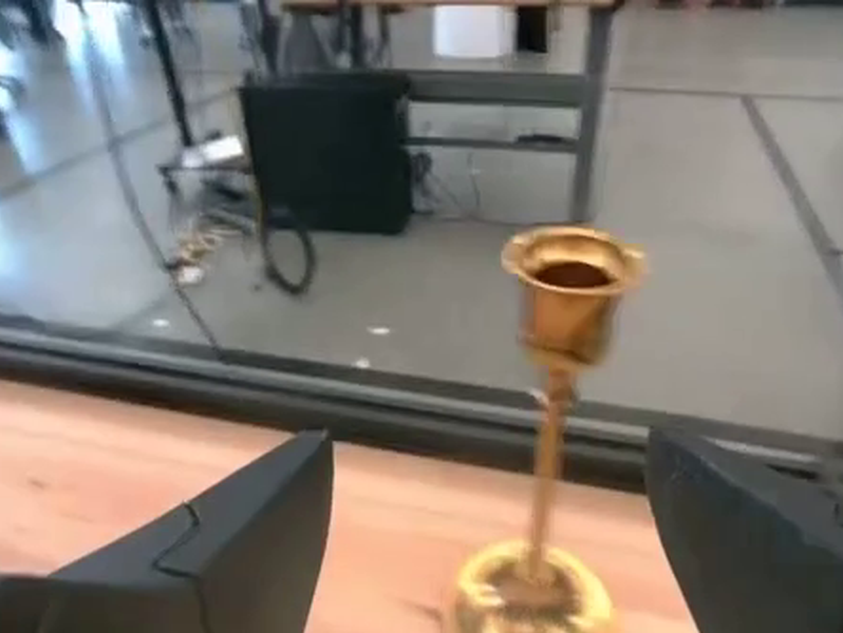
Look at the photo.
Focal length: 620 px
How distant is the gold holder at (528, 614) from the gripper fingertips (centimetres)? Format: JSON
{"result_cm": 16.2}
